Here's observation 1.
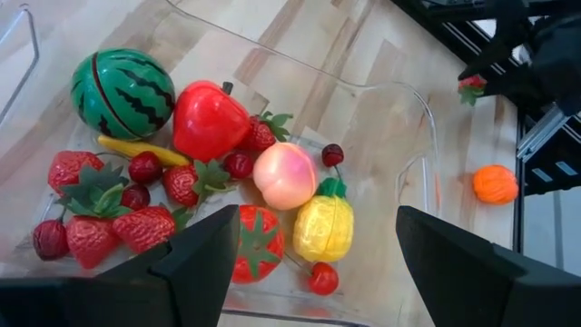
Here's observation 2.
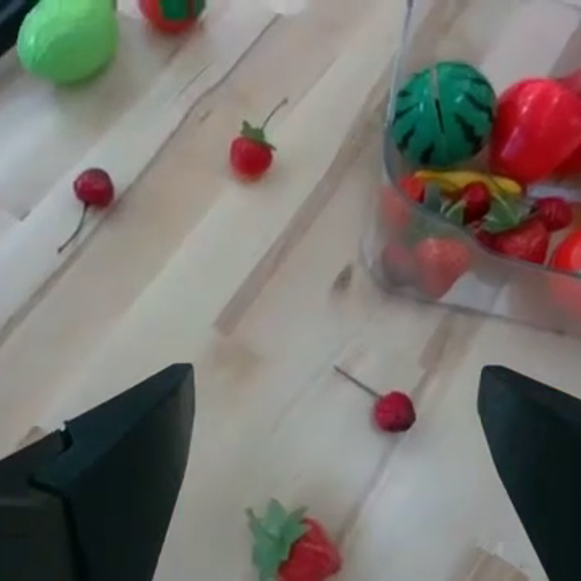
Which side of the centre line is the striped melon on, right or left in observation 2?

Right

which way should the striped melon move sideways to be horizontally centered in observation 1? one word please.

Right

